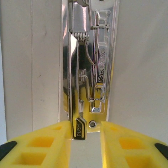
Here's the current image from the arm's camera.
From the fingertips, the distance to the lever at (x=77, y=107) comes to 1.7 centimetres.
